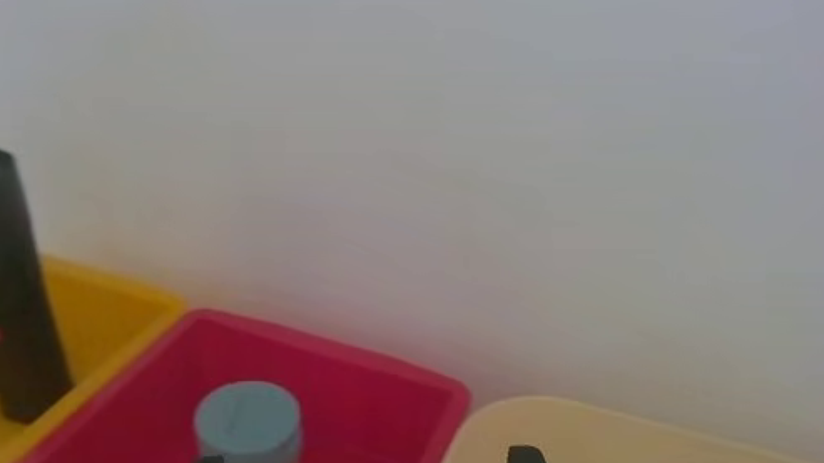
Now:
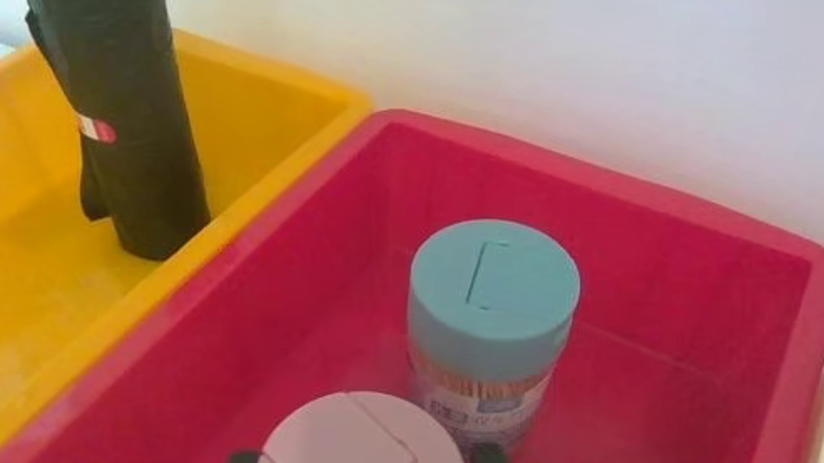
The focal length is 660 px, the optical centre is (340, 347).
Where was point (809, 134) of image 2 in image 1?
[454, 315]
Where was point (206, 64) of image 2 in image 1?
[68, 281]
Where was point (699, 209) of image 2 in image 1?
[390, 364]
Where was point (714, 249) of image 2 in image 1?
[402, 389]
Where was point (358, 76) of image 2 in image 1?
[182, 283]
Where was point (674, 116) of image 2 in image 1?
[380, 306]
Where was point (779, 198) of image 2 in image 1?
[451, 353]
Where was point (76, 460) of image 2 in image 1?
out of view
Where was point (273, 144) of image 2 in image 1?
[120, 334]
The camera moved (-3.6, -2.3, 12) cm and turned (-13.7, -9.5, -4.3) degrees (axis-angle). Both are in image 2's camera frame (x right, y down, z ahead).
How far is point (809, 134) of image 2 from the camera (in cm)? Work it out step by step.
In image 1: (454, 315)
Lens distortion: small
Corrected for the turn = (454, 315) rotated by (13.7, 9.5, 4.3) degrees = (587, 160)
Disparity in x = 587 - 809 = -222 px
Pixels from centre = 587 - 340 = 247 px
Depth = (focal length · move right - pixels from centre · move ahead) / disparity = (660 · (-3.6) - 247 · 12) / (-222) = (-2376 - 2964) / (-222) = -5340 / (-222) = 24.1 cm
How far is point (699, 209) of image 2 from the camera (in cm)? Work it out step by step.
In image 1: (390, 364)
Lens distortion: small
Corrected for the turn = (390, 364) rotated by (13.7, 9.5, 4.3) degrees = (510, 210)
Disparity in x = 510 - 699 = -189 px
Pixels from centre = 510 - 340 = 170 px
Depth = (focal length · move right - pixels from centre · move ahead) / disparity = (660 · (-3.6) - 170 · 12) / (-189) = (-2376 - 2040) / (-189) = -4416 / (-189) = 23.4 cm
